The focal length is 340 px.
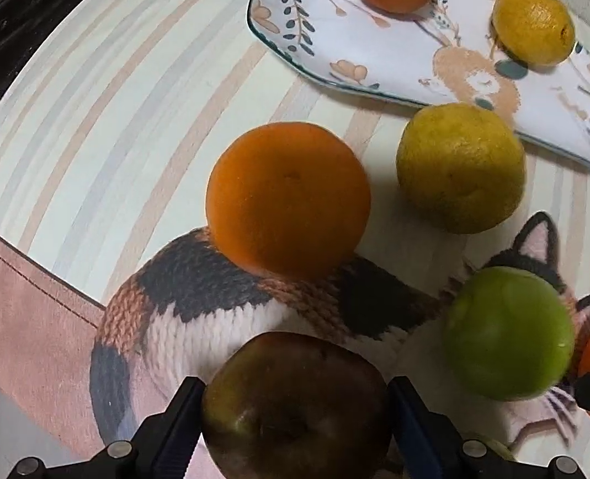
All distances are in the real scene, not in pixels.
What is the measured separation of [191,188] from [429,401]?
0.516 feet

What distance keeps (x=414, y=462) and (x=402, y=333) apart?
7.4 centimetres

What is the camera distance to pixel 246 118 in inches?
6.96

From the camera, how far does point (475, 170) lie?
0.114 m

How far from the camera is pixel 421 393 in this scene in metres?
0.139

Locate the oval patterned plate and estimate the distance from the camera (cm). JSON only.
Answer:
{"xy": [381, 56], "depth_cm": 18.0}

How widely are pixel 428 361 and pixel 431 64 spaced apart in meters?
0.172

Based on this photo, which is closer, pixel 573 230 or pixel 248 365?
pixel 248 365

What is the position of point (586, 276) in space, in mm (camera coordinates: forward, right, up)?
(152, 180, -14)

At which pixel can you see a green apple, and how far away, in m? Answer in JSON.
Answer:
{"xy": [509, 333], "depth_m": 0.101}

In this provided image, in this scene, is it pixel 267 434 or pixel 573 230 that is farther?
pixel 573 230

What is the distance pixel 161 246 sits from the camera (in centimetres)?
15.9

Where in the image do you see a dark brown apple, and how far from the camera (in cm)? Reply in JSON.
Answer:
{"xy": [296, 423], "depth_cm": 8.7}

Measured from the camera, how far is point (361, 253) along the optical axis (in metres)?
0.156

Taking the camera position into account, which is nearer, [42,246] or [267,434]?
[267,434]

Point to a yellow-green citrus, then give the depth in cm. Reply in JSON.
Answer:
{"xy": [461, 172], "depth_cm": 11.6}

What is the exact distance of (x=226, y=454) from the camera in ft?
0.288

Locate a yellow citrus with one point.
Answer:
(533, 24)

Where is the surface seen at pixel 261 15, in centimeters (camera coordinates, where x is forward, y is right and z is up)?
(16.8, -1.9, 13.4)

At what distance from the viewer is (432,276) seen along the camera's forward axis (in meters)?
0.153

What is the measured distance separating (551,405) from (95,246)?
269 millimetres

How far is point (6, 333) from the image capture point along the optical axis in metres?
0.149
